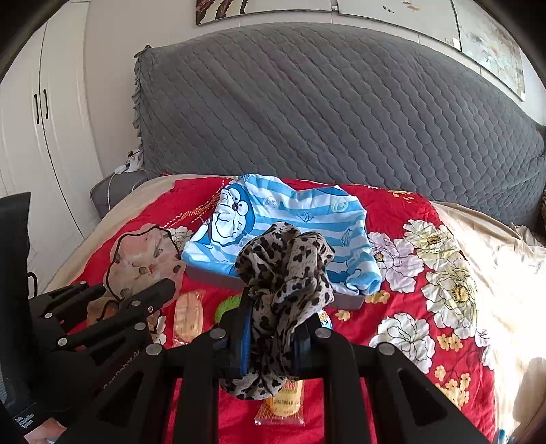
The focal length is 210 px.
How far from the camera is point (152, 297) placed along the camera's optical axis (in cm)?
13.3

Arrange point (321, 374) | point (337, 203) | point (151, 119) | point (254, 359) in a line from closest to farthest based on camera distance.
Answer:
1. point (321, 374)
2. point (254, 359)
3. point (337, 203)
4. point (151, 119)

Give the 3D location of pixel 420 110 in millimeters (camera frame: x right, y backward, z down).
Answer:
(487, -457, -418)

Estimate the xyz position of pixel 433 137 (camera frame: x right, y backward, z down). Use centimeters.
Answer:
(54.8, -48.8, -34.3)

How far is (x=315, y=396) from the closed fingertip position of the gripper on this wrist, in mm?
173

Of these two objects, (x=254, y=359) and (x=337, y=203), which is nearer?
(x=254, y=359)

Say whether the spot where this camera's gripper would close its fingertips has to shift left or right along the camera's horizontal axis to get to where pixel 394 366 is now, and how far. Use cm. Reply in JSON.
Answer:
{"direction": "right", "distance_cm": 4.0}

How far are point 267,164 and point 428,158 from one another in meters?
0.574

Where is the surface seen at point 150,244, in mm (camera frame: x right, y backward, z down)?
(-99, -152, 5)

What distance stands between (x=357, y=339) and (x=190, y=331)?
230 millimetres

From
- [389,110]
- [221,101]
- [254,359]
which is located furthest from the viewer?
[221,101]

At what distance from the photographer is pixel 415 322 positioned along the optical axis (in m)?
0.241

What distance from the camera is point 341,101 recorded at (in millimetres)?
522

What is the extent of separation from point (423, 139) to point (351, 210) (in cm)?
45.3

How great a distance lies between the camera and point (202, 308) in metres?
0.309

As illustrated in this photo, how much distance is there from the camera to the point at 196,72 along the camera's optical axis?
0.536m

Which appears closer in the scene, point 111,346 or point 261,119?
point 111,346

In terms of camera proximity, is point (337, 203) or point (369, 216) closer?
point (337, 203)

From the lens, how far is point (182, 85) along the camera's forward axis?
56.8 centimetres

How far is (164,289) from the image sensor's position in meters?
0.149

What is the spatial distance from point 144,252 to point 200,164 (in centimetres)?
66.9

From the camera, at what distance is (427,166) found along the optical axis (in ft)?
1.789

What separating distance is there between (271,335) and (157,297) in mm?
99

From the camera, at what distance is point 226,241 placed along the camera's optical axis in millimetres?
429

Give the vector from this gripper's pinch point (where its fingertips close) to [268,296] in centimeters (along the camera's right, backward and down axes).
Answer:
(-0.3, 3.5, -1.0)

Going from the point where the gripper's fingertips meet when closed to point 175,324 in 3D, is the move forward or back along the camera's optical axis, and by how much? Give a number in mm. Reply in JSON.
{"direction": "forward", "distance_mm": 134}

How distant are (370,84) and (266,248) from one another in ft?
2.216
